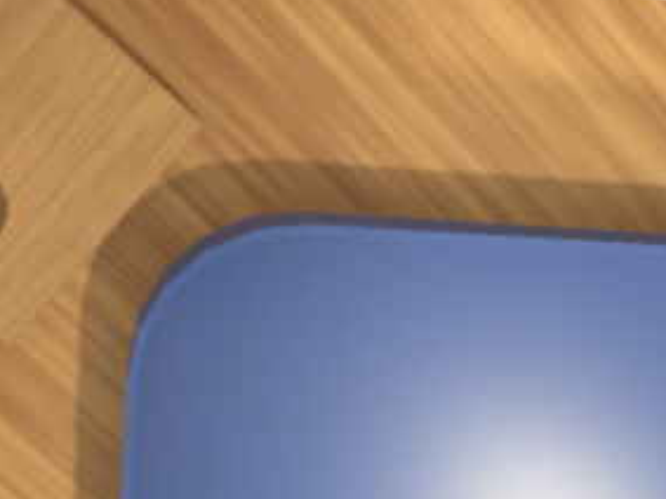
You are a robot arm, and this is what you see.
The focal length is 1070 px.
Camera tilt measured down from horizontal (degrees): 75
